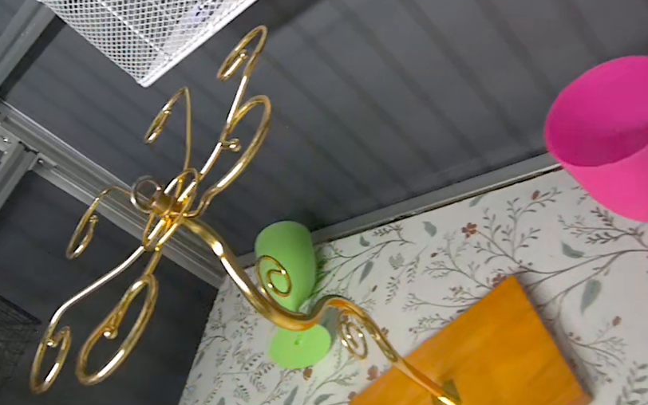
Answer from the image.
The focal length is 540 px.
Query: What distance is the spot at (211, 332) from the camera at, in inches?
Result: 35.1 inches
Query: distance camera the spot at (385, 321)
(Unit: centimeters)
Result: 62.3 centimeters
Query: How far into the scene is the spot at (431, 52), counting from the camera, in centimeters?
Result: 53.0 centimeters
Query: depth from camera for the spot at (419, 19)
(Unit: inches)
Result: 19.8 inches
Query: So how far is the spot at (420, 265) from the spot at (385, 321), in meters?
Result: 0.073 meters
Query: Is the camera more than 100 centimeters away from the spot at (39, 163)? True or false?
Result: false
